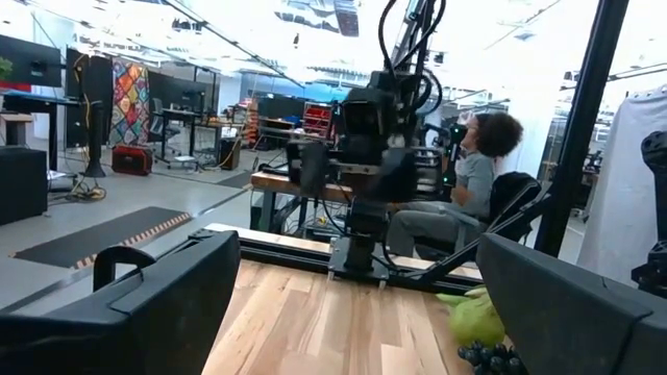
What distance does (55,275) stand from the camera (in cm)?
203.0

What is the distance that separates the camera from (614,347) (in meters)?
0.062

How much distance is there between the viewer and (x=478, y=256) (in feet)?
0.356

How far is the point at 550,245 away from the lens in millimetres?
660

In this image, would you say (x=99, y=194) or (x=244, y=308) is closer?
(x=244, y=308)

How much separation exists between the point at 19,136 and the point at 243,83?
3.200 m

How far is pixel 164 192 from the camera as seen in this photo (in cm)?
417.1

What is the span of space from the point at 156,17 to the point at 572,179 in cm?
637.9

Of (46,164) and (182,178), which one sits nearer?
(46,164)

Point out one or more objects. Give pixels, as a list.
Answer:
- person (471,178)

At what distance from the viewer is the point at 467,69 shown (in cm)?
482.5

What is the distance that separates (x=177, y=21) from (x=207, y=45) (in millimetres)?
590

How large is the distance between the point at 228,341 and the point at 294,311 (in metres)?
0.125

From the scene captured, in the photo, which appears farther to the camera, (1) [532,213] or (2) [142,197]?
(2) [142,197]

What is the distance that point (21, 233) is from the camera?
2.507 meters

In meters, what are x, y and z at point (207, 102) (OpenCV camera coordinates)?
(-2.149, -1.474, 5.655)

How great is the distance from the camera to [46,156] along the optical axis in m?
2.920

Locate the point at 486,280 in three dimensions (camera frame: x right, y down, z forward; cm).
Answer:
(4.6, 2.8, 10.3)
